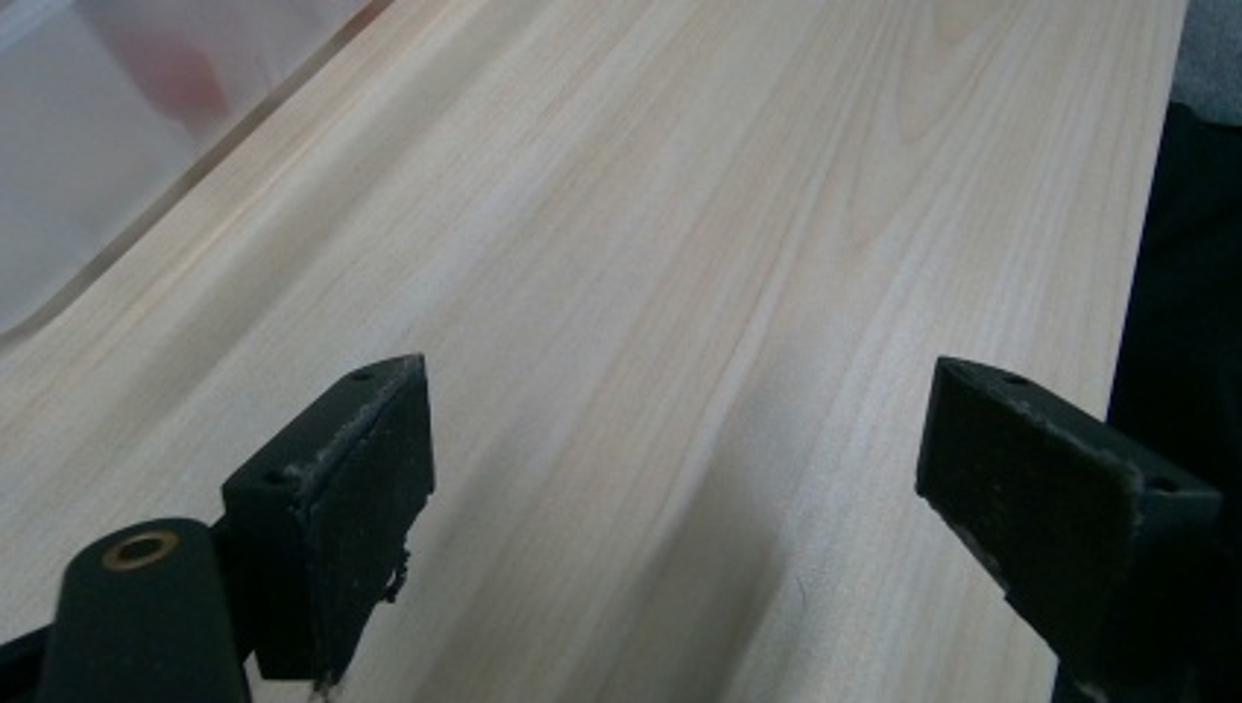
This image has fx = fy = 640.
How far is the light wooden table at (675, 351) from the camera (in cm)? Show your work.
Actual size ≈ 23.9 cm
Edge pixels: (16, 351), (1114, 351)
Apparent size = 1114 - 16 = 1098 px
Depth = focal length * actual size / apparent size = 640 * 23.9 / 1098 = 13.9 cm
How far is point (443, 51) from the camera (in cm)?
16.0
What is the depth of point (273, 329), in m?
0.128
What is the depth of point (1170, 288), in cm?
22.4
